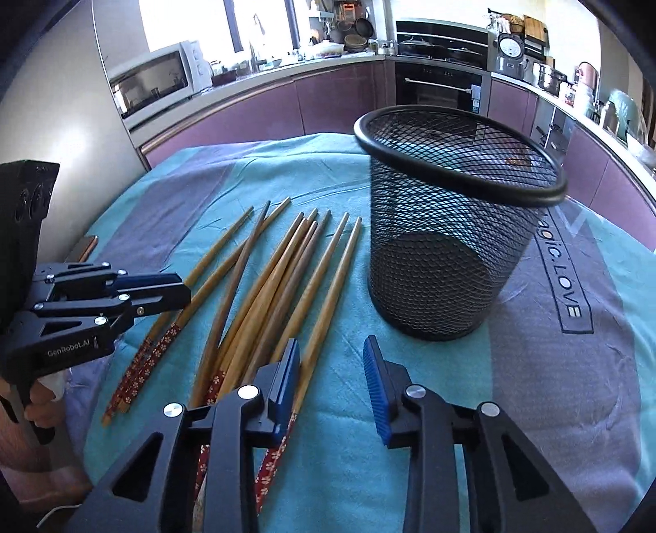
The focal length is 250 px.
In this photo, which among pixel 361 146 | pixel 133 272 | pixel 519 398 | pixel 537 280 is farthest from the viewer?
pixel 133 272

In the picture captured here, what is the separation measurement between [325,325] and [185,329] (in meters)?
0.094

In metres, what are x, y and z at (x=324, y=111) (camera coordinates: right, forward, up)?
(-0.025, 1.065, 0.880)

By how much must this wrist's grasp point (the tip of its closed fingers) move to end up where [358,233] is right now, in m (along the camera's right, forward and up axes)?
(0.020, 0.049, 0.073)

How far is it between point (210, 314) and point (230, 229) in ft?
0.260

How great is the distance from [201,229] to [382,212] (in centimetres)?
18.3

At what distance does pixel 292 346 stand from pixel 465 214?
0.087m

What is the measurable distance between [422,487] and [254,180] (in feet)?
0.898

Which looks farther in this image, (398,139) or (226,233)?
(226,233)

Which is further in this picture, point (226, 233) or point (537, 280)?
point (226, 233)

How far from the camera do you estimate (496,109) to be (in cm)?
130.8

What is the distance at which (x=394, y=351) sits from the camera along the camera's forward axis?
12.5 centimetres

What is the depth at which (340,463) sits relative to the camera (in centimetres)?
9.4

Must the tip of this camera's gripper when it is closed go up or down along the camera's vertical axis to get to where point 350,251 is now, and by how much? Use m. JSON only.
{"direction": "up", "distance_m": 0.058}

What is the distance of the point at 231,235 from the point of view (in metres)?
0.196

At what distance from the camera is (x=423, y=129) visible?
0.102 metres

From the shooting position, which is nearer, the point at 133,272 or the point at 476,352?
the point at 476,352

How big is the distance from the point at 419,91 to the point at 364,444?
2328 millimetres

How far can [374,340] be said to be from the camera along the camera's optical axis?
0.370ft

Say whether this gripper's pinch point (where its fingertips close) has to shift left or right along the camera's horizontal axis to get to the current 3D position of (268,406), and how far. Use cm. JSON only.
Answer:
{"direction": "left", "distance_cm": 2.0}

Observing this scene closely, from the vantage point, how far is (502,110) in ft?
4.204

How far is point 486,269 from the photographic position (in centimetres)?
8.1

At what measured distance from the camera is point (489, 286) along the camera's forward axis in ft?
0.296

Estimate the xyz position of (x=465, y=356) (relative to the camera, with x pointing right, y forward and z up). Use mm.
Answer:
(72, 116, -39)

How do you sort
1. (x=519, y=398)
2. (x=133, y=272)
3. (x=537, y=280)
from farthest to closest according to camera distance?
(x=133, y=272) > (x=537, y=280) > (x=519, y=398)

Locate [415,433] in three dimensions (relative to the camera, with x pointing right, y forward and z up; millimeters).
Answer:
(26, 63, -45)

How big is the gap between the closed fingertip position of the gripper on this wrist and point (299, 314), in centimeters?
2.9
